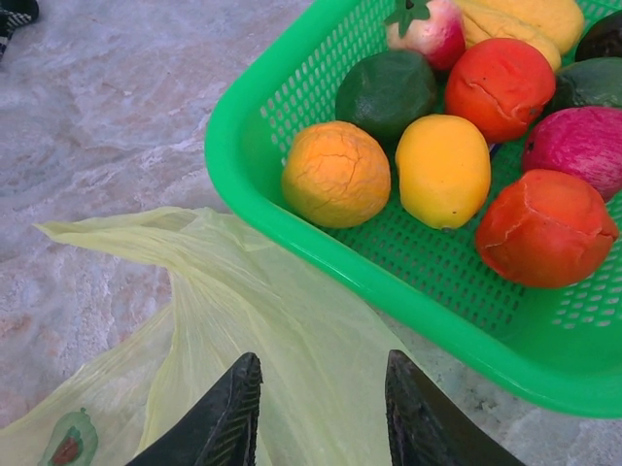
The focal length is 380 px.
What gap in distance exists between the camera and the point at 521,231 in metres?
0.21

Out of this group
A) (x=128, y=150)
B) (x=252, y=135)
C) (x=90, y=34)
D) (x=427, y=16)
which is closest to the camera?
(x=252, y=135)

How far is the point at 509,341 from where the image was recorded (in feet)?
0.82

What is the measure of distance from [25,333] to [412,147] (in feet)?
0.98

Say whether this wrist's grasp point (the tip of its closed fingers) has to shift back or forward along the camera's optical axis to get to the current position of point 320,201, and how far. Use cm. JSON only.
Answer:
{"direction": "forward", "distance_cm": 14.2}

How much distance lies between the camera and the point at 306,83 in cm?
25.7

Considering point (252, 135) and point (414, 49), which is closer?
point (252, 135)

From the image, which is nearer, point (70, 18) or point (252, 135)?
point (252, 135)

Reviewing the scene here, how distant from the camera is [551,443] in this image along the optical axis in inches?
9.01

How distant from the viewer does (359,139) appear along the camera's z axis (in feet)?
0.79

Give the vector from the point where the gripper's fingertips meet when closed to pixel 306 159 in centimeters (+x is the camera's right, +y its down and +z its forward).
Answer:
(-0.7, -8.0, 13.9)

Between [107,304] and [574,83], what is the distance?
371mm

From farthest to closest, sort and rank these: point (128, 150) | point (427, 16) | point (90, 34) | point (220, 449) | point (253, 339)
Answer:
1. point (90, 34)
2. point (128, 150)
3. point (427, 16)
4. point (253, 339)
5. point (220, 449)

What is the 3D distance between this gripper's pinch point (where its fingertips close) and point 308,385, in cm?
16.2

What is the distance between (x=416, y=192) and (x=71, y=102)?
327mm

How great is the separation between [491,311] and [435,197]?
9.1cm

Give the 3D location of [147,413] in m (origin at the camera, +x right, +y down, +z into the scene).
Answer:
(-0.107, 0.115, 0.241)

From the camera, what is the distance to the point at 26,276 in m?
0.28

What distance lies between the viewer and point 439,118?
0.26 metres

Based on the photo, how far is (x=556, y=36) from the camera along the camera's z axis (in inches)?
12.18

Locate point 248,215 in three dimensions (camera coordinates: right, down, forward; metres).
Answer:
(-0.034, -0.009, 0.193)

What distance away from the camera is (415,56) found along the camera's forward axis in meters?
0.27

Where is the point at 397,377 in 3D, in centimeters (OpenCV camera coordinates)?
(1.7, 3.0, 7.9)

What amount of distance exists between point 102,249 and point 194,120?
0.14 metres

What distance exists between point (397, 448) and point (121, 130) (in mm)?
348

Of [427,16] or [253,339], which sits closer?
[253,339]

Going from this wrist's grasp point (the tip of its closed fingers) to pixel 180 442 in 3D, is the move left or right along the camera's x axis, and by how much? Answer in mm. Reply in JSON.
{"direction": "left", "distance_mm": 22}
